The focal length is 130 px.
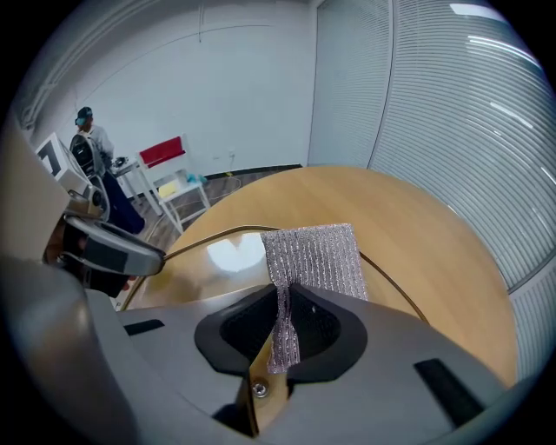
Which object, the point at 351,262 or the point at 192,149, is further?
the point at 192,149

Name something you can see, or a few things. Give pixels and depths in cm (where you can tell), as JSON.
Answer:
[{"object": "cloth", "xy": [317, 253], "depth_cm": 11.4}, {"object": "person", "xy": [91, 143]}, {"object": "lid", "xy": [204, 270], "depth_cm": 16.9}]

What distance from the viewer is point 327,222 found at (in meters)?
0.243

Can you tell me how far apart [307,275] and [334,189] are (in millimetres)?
285

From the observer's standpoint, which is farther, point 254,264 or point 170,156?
point 170,156

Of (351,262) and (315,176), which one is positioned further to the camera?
(315,176)

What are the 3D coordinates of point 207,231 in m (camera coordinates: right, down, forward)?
(-0.144, 0.019, 0.224)

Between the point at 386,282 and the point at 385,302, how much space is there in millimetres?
31

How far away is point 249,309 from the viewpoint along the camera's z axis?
0.069 m

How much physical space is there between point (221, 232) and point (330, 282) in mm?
195

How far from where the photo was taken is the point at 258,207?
27.5 centimetres

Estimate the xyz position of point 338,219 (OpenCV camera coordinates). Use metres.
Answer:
(0.108, -0.004, 0.251)

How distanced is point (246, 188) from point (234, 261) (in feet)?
0.681

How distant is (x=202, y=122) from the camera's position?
133.0 cm

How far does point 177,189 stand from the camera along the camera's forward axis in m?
0.897

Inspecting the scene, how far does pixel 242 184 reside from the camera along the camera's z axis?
1.750 metres

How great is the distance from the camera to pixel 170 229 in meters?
1.161

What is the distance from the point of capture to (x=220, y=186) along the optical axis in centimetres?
173.6
